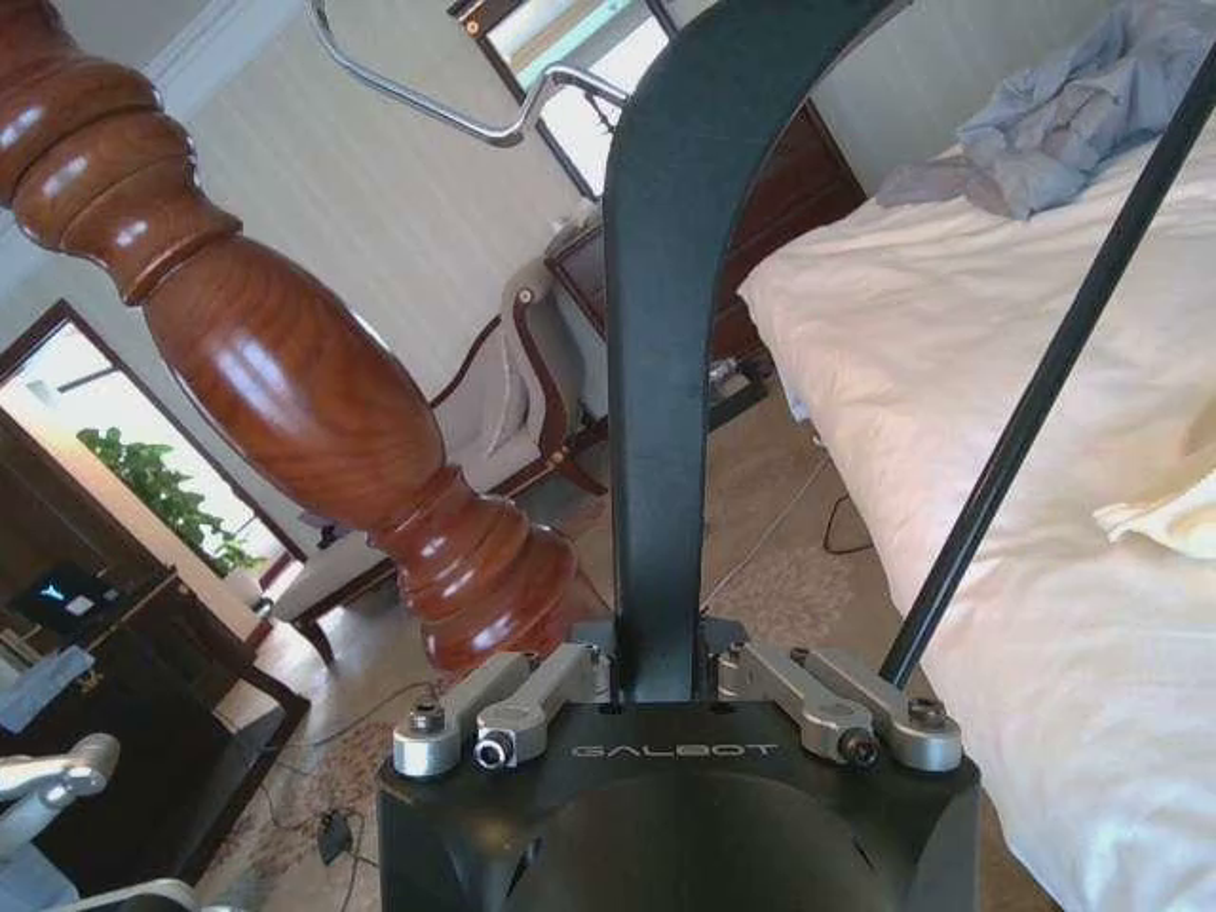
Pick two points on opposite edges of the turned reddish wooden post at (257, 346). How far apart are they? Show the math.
Physical size ~ 6.8 cm
Opposite edges: (197, 402), (324, 287)
Size in pixels = sqrt((324 - 197)**2 + (402 - 287)**2) = 171 px
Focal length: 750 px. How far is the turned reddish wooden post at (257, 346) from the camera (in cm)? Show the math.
Depth = focal length * physical size / size in pixels = 750 * 6.8 / 171 = 29.8 cm
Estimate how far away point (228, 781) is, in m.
2.733
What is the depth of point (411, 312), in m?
3.576
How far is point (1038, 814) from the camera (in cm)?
35.5
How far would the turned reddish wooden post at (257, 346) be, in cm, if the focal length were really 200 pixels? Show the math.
Depth = focal length * physical size / size in pixels = 200 * 6.8 / 171 = 8.0 cm
